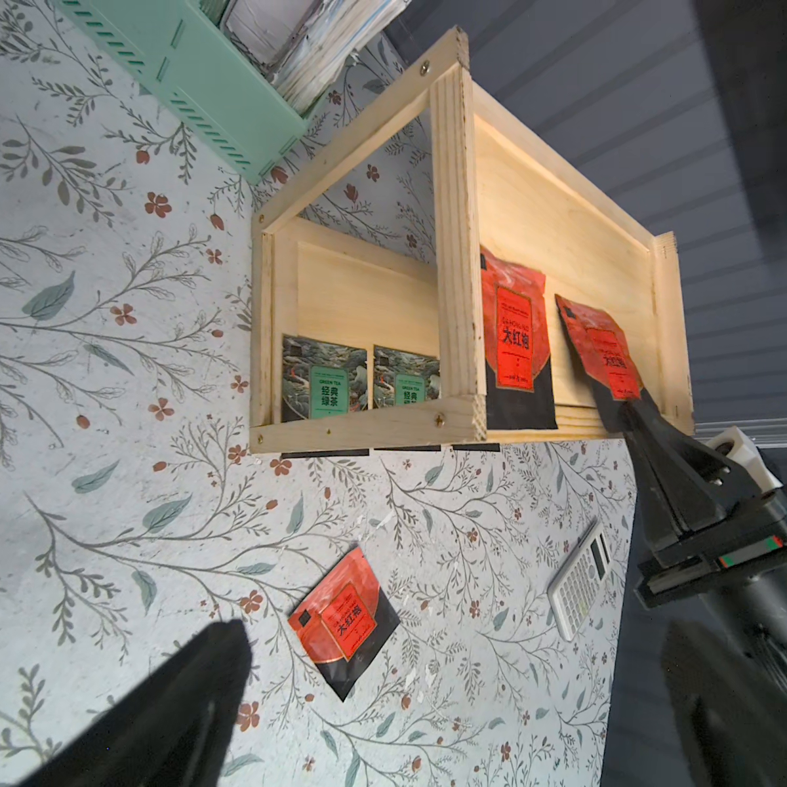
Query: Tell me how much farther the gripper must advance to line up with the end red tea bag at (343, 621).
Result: Roughly 19.2 centimeters.
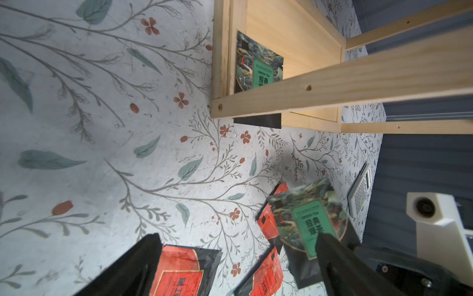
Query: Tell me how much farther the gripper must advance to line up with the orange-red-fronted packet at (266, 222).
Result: Roughly 11.3 centimeters.
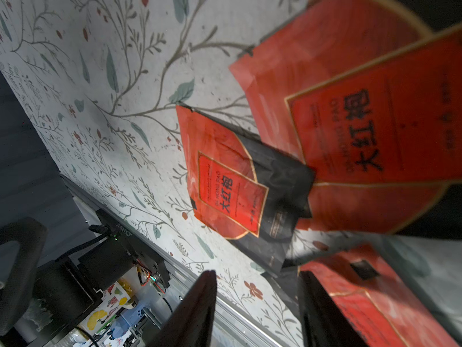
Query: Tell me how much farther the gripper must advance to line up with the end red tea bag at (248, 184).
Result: Roughly 3.0 centimeters.
